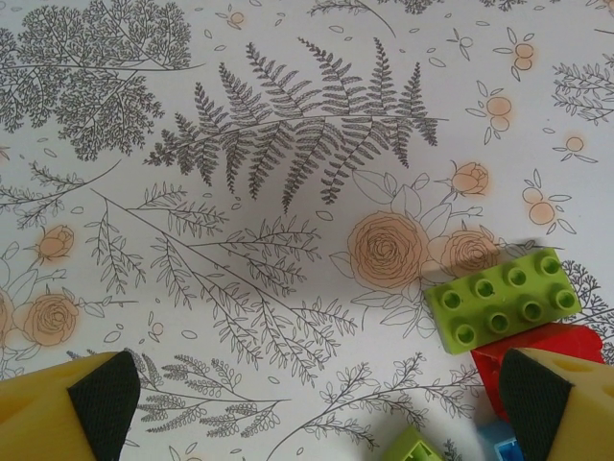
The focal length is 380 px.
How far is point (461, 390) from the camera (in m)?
0.174
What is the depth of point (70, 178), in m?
0.205
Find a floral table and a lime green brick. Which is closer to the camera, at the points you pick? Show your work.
Floral table: at (241, 144), depth ≈ 20.3 cm
Lime green brick: at (501, 301), depth ≈ 17.0 cm
Comparison: 17.0 < 20.3
Closer to the camera: lime green brick
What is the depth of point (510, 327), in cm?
16.8
